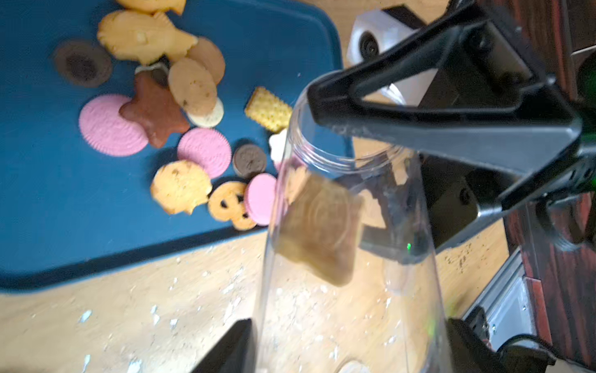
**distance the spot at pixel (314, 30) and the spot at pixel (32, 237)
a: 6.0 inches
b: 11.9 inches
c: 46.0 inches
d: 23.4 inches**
b: 11.9 inches

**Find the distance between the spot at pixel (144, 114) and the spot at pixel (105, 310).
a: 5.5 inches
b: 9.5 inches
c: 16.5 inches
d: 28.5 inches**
a: 5.5 inches

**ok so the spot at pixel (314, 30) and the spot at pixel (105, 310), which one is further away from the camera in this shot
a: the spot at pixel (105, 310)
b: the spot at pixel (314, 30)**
b: the spot at pixel (314, 30)

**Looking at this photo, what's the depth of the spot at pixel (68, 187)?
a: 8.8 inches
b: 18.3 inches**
a: 8.8 inches

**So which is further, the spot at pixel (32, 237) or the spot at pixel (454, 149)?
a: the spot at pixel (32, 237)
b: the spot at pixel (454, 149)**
a: the spot at pixel (32, 237)

